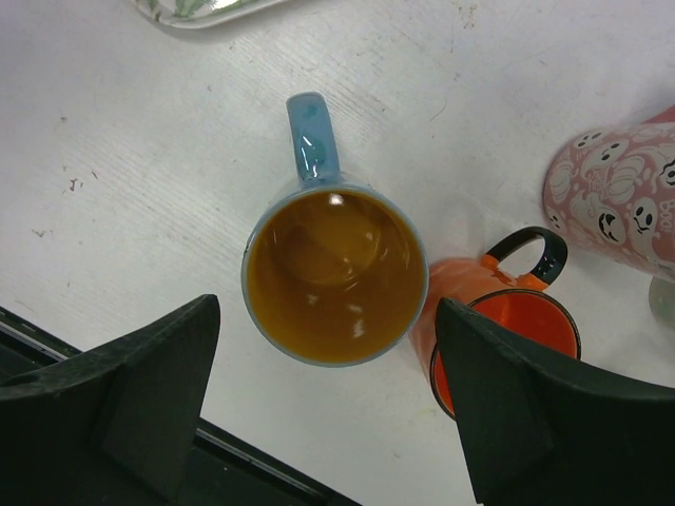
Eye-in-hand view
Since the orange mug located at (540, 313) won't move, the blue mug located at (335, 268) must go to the right in the image to meet it.
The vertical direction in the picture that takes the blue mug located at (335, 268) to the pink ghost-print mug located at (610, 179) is up.
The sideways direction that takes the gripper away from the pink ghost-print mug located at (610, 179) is left.
